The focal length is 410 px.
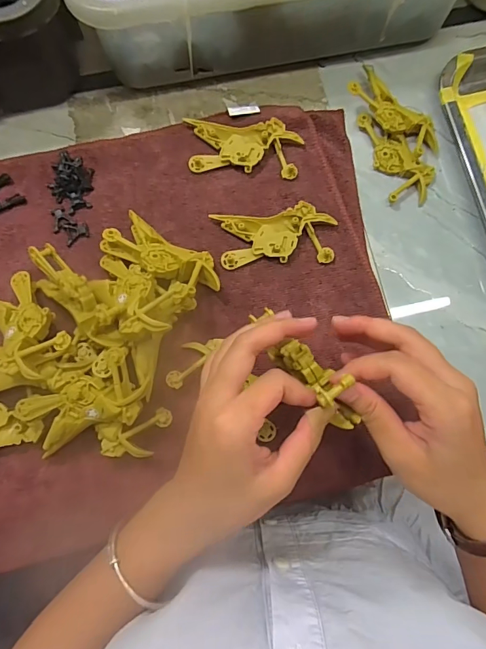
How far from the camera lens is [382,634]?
0.202 metres

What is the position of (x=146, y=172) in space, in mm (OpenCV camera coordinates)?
(-87, -137, 369)

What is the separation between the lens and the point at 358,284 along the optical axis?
35.3cm

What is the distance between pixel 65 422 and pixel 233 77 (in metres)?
0.349

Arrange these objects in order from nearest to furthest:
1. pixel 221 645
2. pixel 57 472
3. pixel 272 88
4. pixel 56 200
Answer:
pixel 221 645 → pixel 57 472 → pixel 56 200 → pixel 272 88

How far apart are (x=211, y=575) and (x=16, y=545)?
0.167 meters

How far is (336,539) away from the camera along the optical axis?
302 mm

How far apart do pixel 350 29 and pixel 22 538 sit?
1.687ft

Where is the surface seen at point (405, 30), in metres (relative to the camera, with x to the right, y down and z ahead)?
(0.151, -0.273, 0.380)

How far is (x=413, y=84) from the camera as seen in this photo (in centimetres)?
39.4

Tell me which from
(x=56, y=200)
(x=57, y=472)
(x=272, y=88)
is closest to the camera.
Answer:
(x=57, y=472)

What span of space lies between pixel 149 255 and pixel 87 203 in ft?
0.293

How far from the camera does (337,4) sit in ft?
1.149

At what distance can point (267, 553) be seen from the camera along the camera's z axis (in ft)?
0.942

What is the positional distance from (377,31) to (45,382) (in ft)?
1.382

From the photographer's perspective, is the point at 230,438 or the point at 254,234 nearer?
the point at 230,438

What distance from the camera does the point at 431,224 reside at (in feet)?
1.225

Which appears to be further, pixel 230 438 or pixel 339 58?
pixel 339 58

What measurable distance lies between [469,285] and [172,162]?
289 mm

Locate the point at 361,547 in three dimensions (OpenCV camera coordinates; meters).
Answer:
(0.083, 0.156, 0.287)

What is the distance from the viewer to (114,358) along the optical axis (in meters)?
0.286

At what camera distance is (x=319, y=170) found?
0.372 metres

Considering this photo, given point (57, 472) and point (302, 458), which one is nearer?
point (302, 458)
